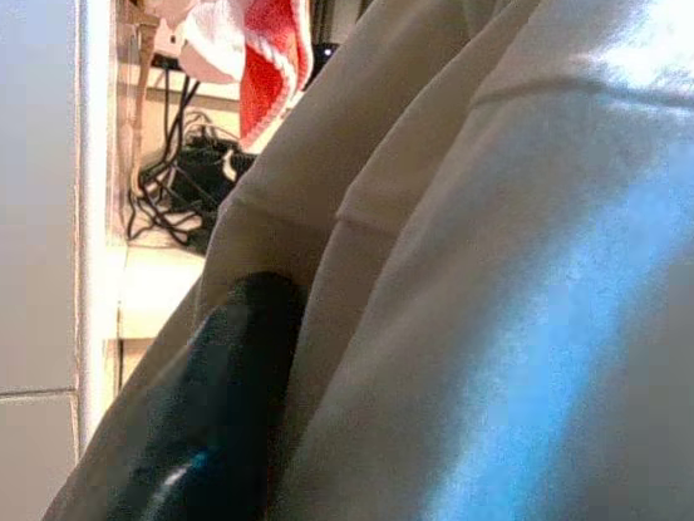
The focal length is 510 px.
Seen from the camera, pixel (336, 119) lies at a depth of 4 inches.
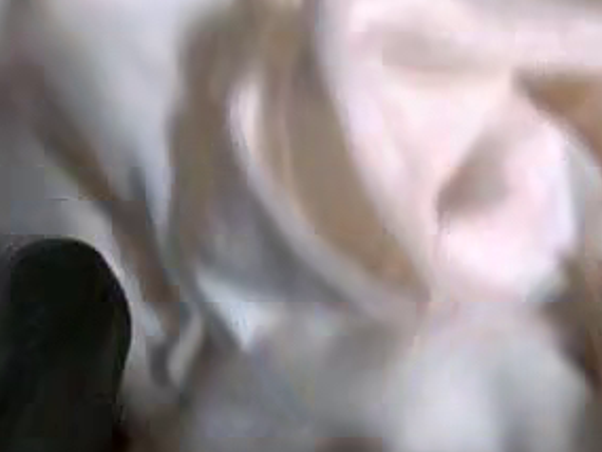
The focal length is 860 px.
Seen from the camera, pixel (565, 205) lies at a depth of 4 inches.
